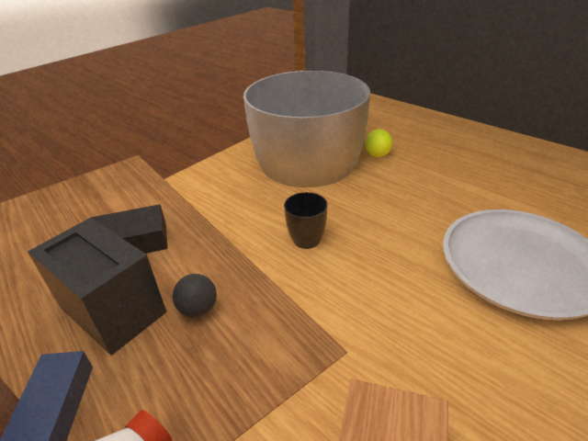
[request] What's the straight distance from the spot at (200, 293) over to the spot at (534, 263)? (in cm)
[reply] 33.3
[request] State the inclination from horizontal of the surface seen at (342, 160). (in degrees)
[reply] 80
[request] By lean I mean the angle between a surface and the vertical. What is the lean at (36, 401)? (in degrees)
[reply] 90
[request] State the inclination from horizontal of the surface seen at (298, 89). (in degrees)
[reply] 88
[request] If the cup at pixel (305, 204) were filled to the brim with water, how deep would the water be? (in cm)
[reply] 4.2
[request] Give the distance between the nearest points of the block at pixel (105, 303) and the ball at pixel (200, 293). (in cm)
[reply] 1.0
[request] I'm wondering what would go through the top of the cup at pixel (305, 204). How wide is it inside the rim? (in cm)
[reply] 4.4
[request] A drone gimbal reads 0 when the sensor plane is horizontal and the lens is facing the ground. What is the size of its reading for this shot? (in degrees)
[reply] 52
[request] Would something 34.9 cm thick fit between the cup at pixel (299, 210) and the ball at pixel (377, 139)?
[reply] No.
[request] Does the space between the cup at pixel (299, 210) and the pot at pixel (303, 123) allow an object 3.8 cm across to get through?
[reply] Yes.
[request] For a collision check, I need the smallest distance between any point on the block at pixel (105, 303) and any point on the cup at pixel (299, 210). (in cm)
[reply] 14.6
